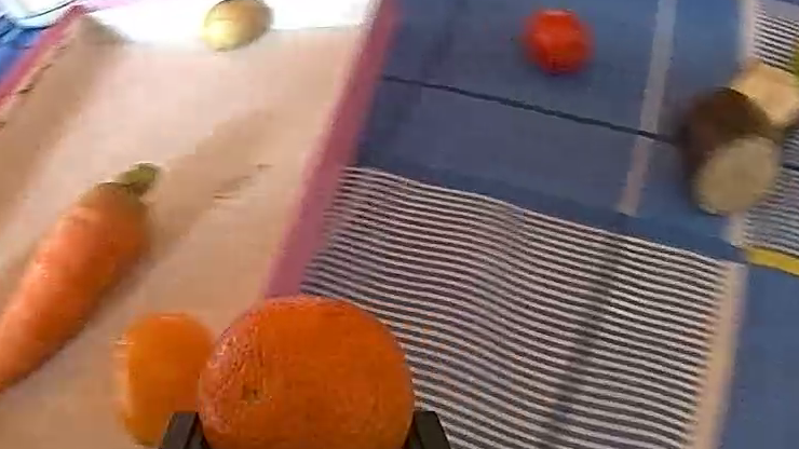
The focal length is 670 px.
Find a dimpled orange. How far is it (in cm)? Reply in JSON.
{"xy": [305, 403], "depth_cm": 10.2}
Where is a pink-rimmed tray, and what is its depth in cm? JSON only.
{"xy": [316, 189], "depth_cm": 21.4}
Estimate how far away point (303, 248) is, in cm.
20.8
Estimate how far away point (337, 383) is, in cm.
10.3
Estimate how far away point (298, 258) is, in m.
0.203
